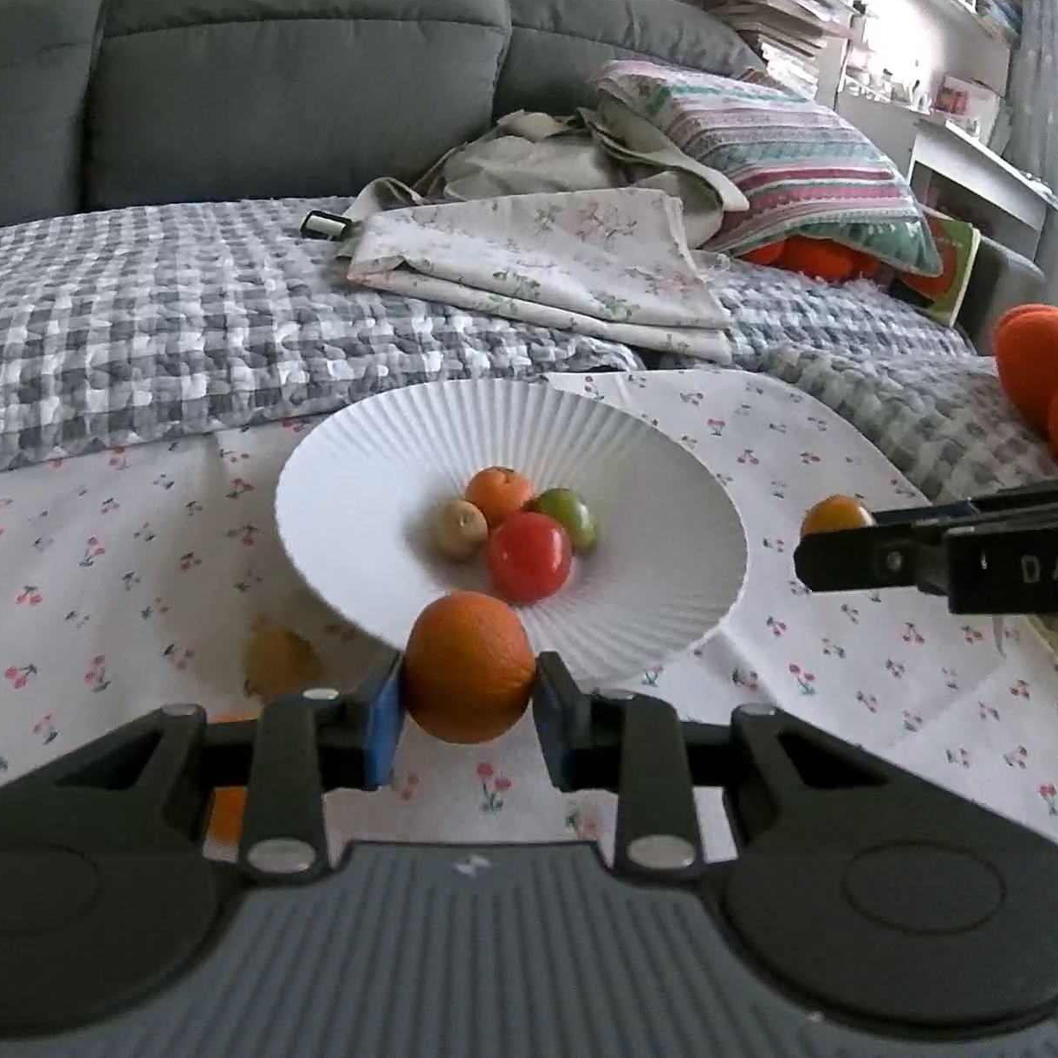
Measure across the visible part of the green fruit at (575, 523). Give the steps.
Physical size: about 3.4 cm
Edges: (541, 494), (596, 540)
Size in the image = sqrt((596 - 541)^2 + (540 - 494)^2) = 72 px
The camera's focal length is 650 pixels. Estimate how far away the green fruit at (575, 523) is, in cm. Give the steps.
Depth = focal length * physical size / size in the image = 650 * 3.4 / 72 = 30.7 cm
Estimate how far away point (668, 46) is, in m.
0.836
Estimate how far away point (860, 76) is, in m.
1.122
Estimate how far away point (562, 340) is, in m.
0.447
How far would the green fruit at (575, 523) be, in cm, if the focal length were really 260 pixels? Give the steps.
Depth = focal length * physical size / size in the image = 260 * 3.4 / 72 = 12.3 cm
